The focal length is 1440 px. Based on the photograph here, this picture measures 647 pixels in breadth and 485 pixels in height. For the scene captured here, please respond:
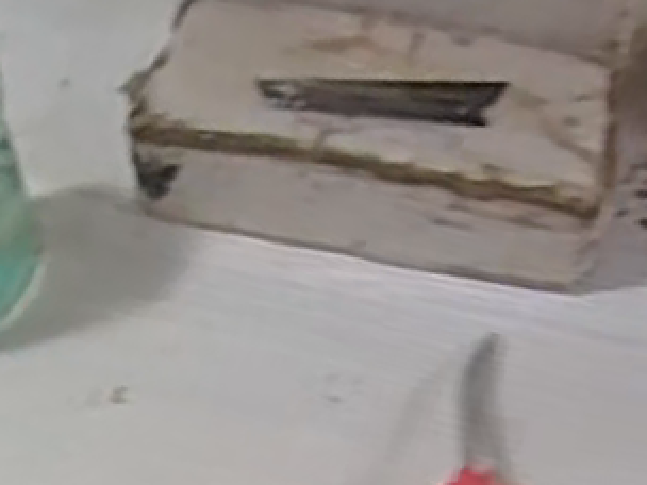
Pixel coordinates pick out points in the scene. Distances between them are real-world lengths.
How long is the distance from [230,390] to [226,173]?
97 millimetres

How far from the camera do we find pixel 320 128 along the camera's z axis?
617mm

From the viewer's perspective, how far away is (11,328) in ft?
2.007

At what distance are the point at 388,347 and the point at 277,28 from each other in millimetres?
164

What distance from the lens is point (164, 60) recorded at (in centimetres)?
65.7

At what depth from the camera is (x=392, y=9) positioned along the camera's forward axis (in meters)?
0.668

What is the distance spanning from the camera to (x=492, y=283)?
63.1 cm

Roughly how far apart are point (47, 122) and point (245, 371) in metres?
0.186

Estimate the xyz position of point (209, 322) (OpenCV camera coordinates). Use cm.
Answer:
(-4.9, 3.4, 62.1)

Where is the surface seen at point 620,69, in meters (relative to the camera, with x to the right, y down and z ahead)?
(0.135, -0.079, 0.653)

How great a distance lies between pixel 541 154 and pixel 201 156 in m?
0.147

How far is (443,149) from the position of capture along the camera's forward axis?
1.988ft

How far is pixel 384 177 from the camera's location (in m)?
0.603

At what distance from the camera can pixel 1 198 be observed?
0.585 meters

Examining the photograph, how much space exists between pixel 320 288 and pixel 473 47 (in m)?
0.132

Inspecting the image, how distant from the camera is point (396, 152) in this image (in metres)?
0.606

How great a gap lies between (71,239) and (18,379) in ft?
0.246

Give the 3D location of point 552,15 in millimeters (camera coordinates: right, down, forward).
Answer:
(103, -102, 649)
